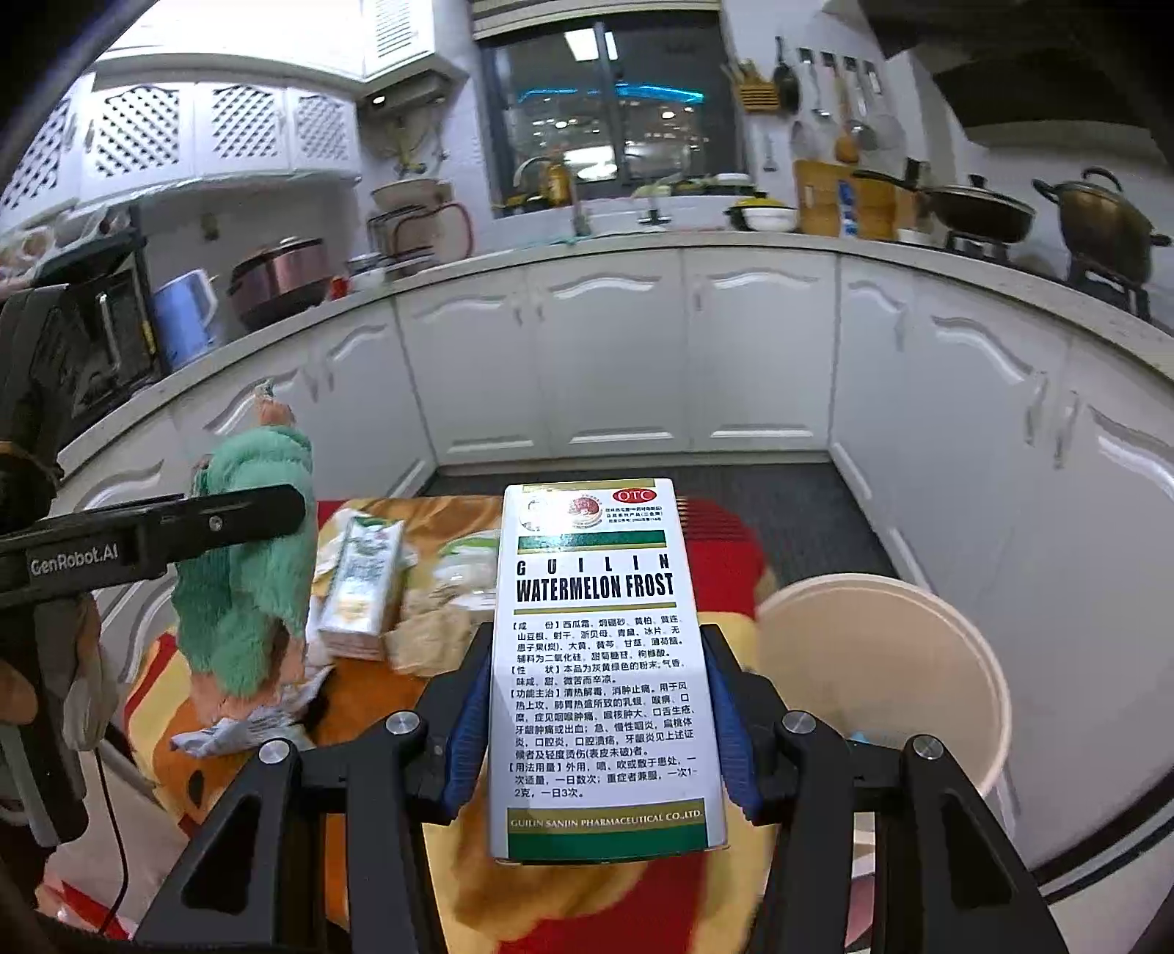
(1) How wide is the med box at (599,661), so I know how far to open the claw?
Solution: 5.0 cm.
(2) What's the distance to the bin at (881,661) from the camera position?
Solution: 40.0 cm.
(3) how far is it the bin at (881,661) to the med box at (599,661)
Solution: 44.8 cm.
